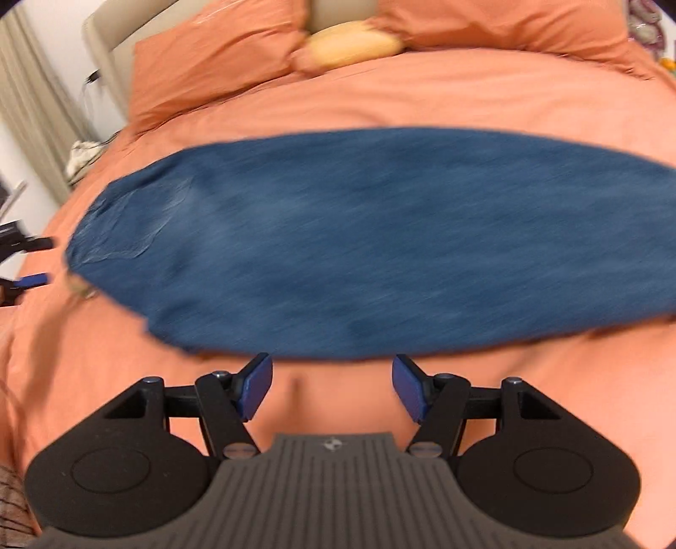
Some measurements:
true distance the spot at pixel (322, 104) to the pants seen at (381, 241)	34 cm.
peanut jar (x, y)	Not in view.
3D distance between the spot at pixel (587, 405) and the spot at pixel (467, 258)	13 cm.
